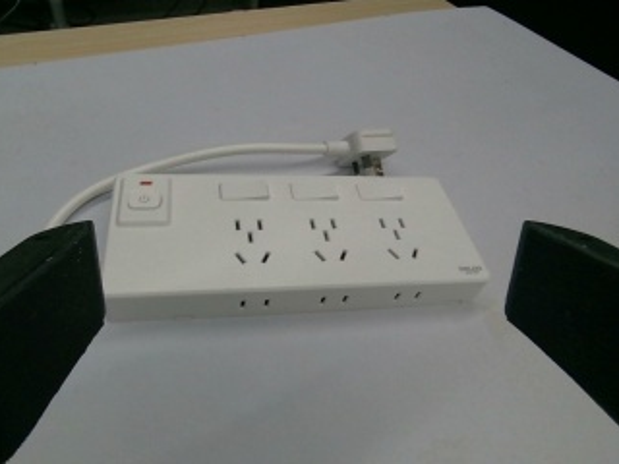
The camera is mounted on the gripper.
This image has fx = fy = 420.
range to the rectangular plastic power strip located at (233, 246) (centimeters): 22.9
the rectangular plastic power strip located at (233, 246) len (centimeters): 20.6
